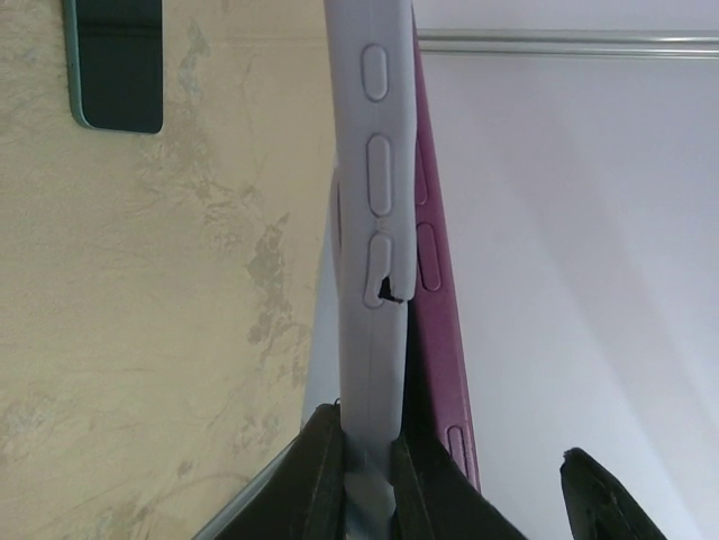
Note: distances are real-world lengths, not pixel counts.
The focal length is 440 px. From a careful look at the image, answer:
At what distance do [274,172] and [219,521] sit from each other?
414 mm

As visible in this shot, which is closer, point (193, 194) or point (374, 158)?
point (374, 158)

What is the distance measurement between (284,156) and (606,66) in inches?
21.10

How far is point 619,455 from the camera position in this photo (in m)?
0.712

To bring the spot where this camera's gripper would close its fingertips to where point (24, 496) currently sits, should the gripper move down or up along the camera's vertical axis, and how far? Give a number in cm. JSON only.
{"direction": "down", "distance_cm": 10.2}

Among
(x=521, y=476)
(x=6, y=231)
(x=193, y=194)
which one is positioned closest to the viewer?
(x=6, y=231)

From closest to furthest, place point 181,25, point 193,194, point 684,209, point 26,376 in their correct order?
point 26,376, point 181,25, point 193,194, point 684,209

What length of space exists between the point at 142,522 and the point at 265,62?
1.499 feet

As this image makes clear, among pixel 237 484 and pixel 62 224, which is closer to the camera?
pixel 62 224

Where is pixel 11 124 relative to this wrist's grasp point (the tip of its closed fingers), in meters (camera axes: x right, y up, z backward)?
(-0.183, 0.110, -0.131)

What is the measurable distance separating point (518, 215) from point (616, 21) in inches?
12.51

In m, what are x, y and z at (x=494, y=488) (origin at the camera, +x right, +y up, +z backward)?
(0.235, -0.381, -0.764)

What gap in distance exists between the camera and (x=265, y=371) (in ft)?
1.887

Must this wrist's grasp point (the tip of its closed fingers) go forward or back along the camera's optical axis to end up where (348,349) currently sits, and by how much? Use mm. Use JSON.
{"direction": "back", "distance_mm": 22}

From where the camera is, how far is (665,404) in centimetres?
69.1

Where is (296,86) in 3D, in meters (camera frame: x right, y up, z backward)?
(-0.081, 0.231, -0.546)

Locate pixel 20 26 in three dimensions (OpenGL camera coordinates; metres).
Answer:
(-0.175, 0.126, -0.225)

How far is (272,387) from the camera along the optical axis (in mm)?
604

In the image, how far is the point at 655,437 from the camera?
696 mm

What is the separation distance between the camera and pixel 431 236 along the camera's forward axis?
81mm

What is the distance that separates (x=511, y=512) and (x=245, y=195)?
0.698m

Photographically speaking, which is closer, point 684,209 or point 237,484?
point 237,484

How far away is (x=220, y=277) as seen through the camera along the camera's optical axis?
0.442 meters

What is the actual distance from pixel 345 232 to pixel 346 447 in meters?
0.038

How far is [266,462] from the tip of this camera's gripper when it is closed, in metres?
0.596

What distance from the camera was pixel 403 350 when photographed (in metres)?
0.073

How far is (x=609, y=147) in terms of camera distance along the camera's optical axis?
2.280 feet
